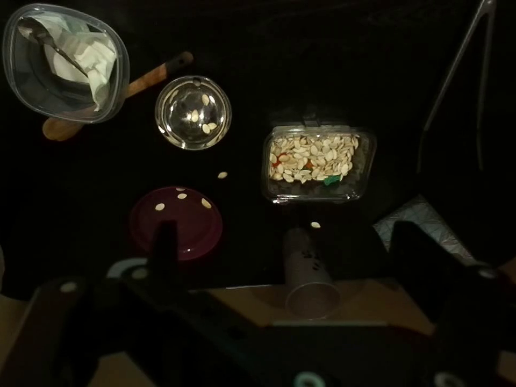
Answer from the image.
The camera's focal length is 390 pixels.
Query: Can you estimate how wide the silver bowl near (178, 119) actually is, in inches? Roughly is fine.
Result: Approx. 5 inches.
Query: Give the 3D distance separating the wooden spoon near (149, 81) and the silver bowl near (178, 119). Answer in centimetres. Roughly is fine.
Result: Approx. 8 centimetres.
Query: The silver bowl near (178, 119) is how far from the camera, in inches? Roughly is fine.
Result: Approx. 25 inches.
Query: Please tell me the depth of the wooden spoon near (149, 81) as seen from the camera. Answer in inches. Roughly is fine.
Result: Approx. 25 inches.
